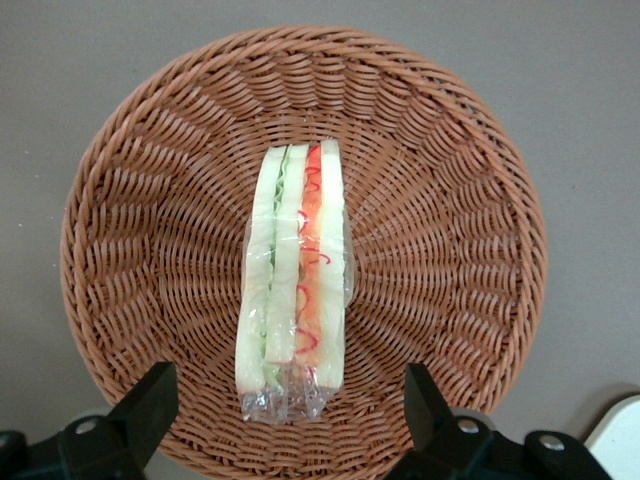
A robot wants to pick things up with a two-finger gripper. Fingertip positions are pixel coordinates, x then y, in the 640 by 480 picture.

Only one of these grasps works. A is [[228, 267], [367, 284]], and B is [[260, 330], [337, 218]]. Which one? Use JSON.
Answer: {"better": "A", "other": "finger_hits_object"}

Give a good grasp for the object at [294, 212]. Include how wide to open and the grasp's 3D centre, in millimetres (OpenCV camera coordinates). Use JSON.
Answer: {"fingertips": [[205, 280], [383, 275]], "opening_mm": 88, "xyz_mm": [-14, 16, 191]}

